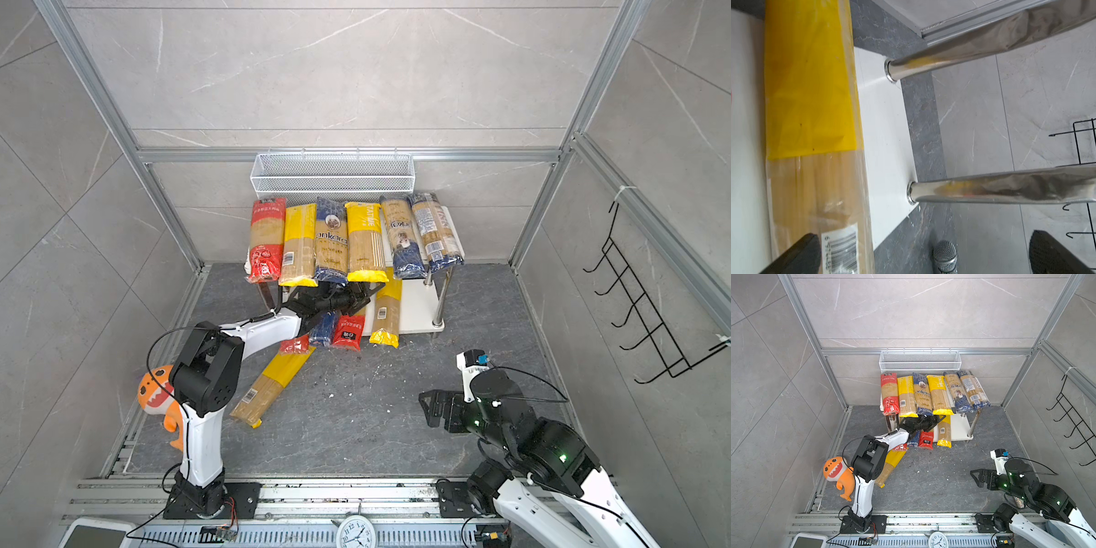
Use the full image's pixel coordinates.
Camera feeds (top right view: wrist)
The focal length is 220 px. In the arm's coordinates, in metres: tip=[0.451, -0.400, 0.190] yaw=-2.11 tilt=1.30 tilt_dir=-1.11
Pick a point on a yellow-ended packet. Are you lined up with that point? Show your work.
Yellow-ended packet: pixel (814, 107)
Spot straight below the gripper: (772, 249)
Offset right in the image ≈ -0.022 m (measured in the arm's xy plane; from this camera angle, the point appears right of the landing spot)
Offset up in the image ≈ 0.074 m
Image right, in the arm's axes = (cos(yaw), sin(yaw)) = (cos(-2.11), sin(-2.11)) = (-0.513, -0.858)
Image up, in the arm's axes = (-sin(yaw), cos(yaw)) = (0.858, -0.513)
Move = offset right × image right + offset up × image up = -0.022 × (-0.513, -0.858) + 0.074 × (0.858, -0.513) = (0.075, -0.019) m
New position = tip + move = (0.451, -0.400) + (0.075, -0.019) = (0.526, -0.419) m
Length of the move = √(0.075² + (-0.019)²) = 0.077 m
Lined up (within 0.02 m)? 0.077 ≥ 0.02, so no
